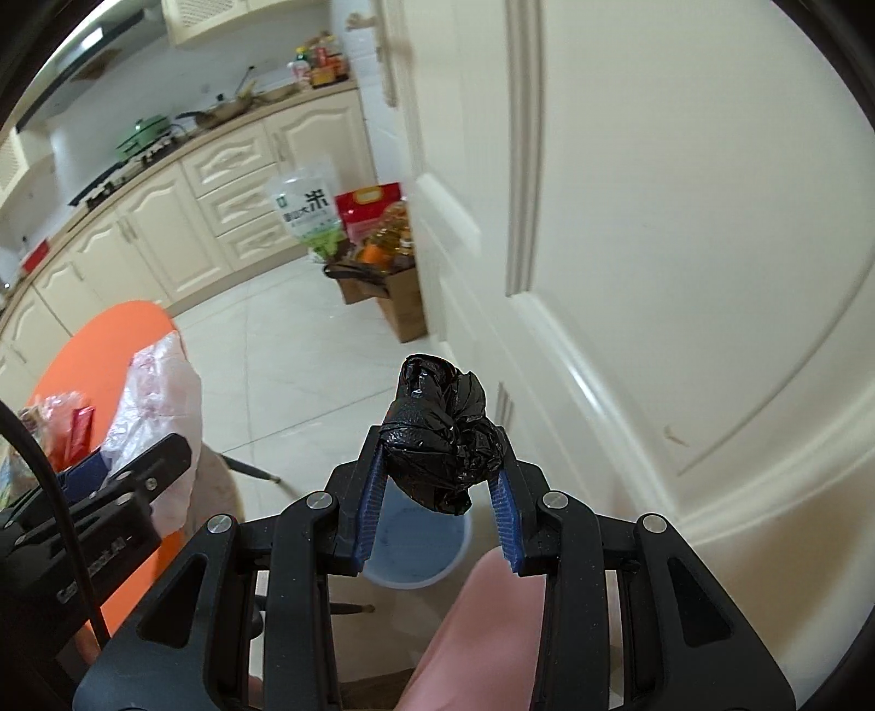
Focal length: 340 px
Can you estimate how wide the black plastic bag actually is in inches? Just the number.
1.6
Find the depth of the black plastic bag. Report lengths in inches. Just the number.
4.0
